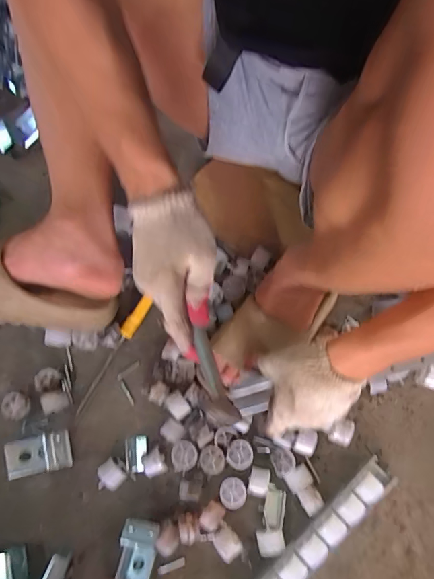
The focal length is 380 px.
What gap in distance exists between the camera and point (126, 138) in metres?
0.364

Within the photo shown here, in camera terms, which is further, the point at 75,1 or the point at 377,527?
the point at 377,527

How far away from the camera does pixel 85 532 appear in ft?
1.574

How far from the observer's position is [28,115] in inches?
27.65

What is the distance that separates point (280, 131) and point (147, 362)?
1.158 ft

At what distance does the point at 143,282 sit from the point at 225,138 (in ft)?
0.935

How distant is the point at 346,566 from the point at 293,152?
54.3 cm

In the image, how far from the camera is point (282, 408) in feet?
1.310

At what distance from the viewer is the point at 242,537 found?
461 mm

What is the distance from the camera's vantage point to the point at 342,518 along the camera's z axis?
0.437 metres

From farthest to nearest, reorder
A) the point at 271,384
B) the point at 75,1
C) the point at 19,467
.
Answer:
the point at 19,467 → the point at 271,384 → the point at 75,1

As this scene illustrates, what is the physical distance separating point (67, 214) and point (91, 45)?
19.6 cm

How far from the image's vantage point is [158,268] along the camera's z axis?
355 mm

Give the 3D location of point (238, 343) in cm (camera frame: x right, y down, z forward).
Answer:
(3.0, 7.6, 50.2)

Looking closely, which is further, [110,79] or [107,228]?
[107,228]

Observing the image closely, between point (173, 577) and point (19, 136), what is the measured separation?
719 millimetres

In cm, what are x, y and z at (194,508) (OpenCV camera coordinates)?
(-3.1, 30.4, 48.1)

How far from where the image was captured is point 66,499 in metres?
0.493

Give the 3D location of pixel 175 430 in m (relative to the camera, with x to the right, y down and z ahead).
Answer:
(-0.057, 0.201, 0.509)

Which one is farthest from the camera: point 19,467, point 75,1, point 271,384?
point 19,467

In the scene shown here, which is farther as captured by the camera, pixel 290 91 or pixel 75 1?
pixel 290 91

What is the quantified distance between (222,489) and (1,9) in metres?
0.749

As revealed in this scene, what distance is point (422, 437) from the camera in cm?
50.7
